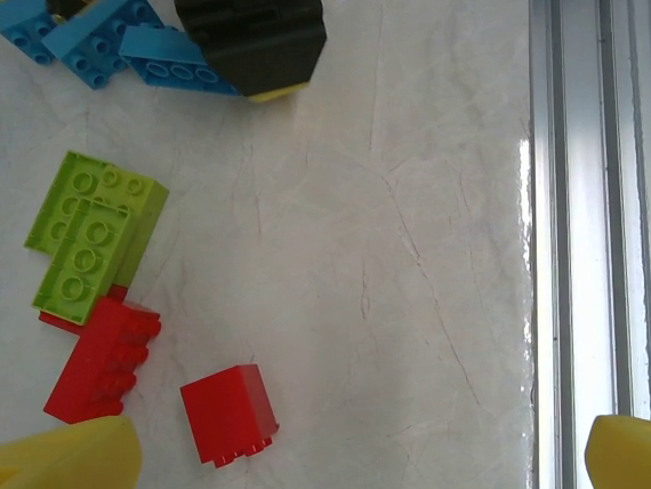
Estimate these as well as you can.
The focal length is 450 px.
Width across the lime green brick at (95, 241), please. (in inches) 1.4
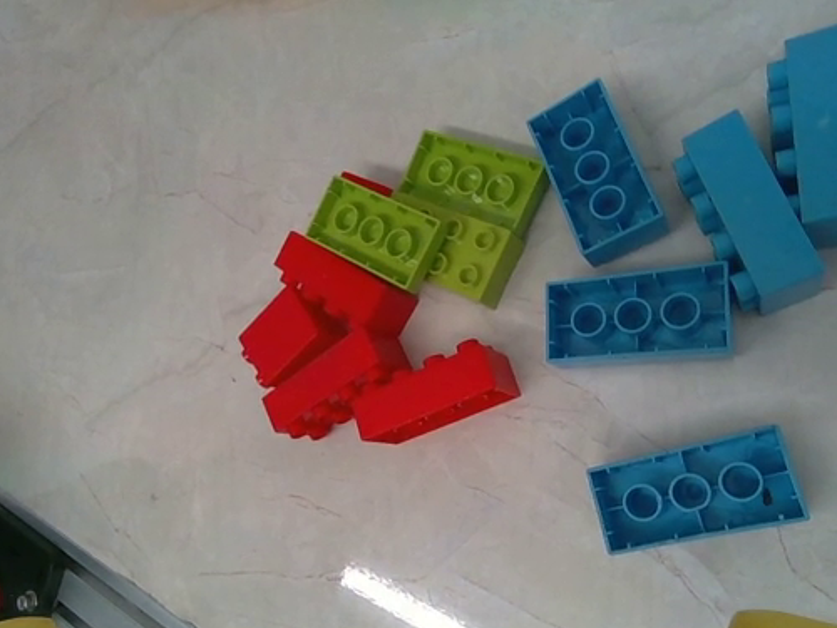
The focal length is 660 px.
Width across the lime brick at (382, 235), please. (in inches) 1.2
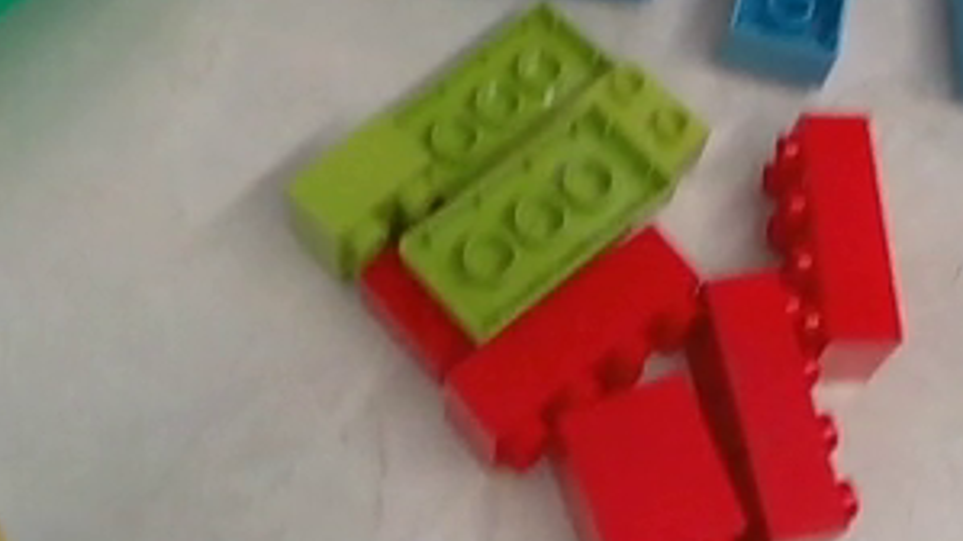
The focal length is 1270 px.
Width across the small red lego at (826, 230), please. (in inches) 1.1
